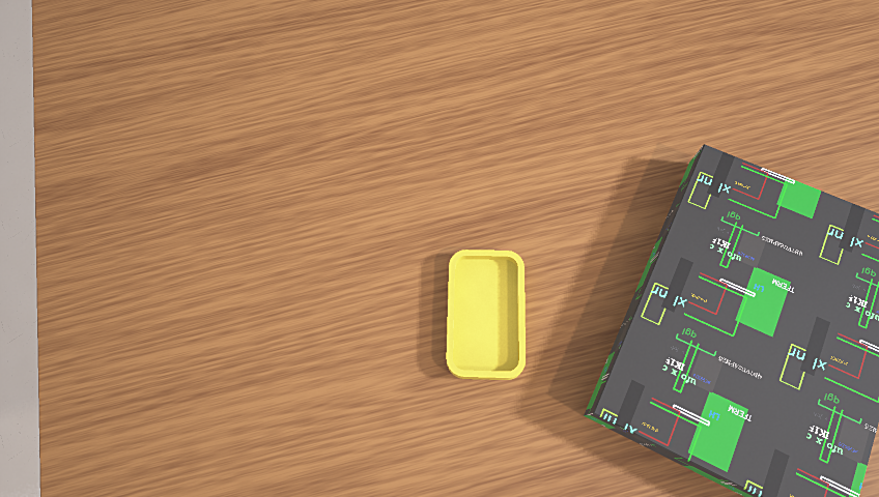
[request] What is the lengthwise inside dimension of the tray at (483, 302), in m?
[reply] ~0.078 m
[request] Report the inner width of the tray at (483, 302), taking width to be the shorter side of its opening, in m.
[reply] ~0.043 m
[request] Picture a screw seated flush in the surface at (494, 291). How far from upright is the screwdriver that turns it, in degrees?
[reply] ~0 degrees
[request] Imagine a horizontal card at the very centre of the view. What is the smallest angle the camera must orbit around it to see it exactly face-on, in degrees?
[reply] ~19 degrees
